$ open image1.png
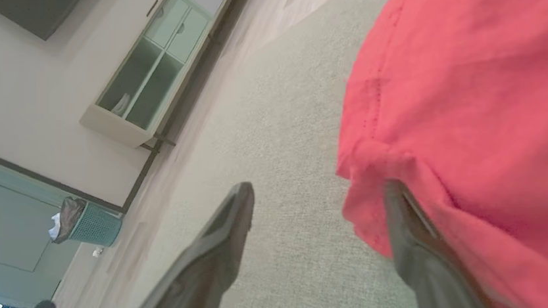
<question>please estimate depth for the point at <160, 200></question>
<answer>1.80 m</answer>
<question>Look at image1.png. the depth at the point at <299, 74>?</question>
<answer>0.31 m</answer>
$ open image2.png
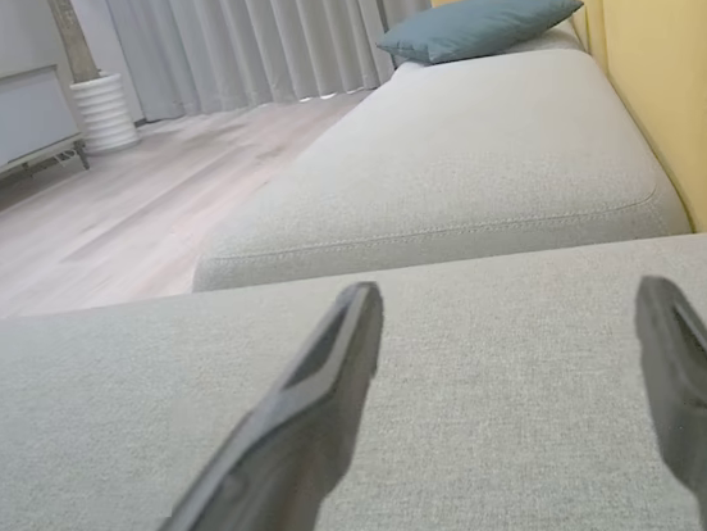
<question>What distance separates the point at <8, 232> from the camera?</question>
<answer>2.49 m</answer>
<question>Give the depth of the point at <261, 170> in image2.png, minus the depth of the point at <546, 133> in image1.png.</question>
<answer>2.46 m</answer>
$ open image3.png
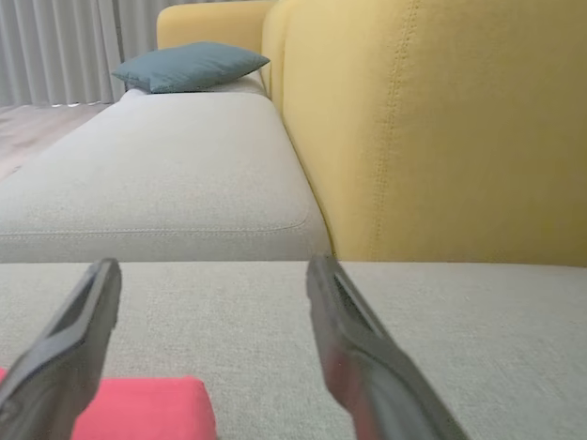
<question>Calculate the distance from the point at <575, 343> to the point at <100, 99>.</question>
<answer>3.80 m</answer>
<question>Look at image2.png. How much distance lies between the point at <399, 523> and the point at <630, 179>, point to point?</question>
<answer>0.51 m</answer>
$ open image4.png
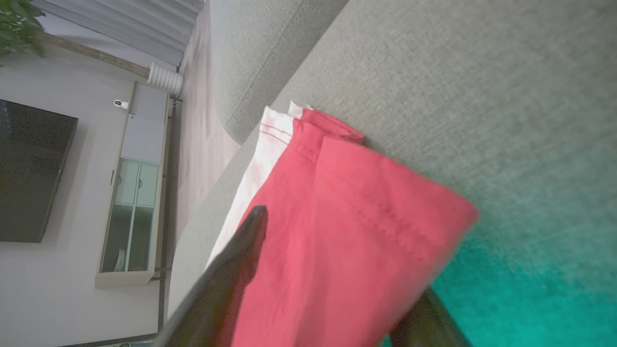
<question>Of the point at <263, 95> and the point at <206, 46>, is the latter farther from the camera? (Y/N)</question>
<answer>Y</answer>
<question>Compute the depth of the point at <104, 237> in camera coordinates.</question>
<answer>1.70 m</answer>
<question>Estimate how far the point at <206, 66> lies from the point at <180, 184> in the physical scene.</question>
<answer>1.09 m</answer>
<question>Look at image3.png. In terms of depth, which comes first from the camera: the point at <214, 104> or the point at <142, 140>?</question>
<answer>the point at <142, 140></answer>
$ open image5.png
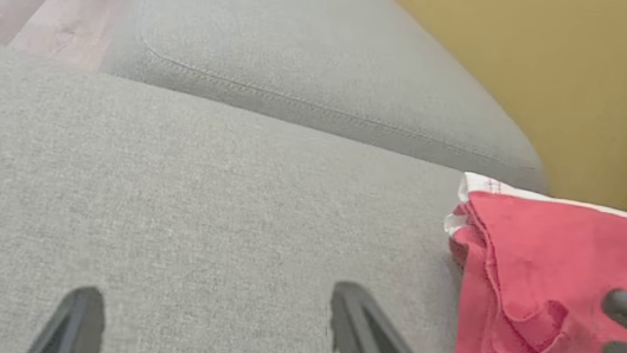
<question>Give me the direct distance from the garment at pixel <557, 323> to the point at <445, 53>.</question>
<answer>0.83 m</answer>
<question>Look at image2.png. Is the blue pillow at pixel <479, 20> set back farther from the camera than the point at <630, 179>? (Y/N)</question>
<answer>Y</answer>
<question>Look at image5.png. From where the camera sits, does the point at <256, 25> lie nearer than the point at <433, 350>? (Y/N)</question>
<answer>N</answer>
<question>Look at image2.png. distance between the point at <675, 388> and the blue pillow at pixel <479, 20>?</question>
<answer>1.75 m</answer>
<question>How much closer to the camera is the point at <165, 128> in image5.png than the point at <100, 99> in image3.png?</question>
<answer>3.18 m</answer>
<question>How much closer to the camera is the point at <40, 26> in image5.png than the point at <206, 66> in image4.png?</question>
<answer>0.67 m</answer>
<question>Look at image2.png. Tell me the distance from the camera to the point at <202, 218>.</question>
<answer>2.10 m</answer>
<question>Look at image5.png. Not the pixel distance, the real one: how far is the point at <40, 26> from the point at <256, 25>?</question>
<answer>0.96 m</answer>
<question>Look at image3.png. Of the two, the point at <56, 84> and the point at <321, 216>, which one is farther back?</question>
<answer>the point at <56, 84></answer>
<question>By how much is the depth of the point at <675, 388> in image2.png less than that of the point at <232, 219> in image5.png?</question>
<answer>0.23 m</answer>
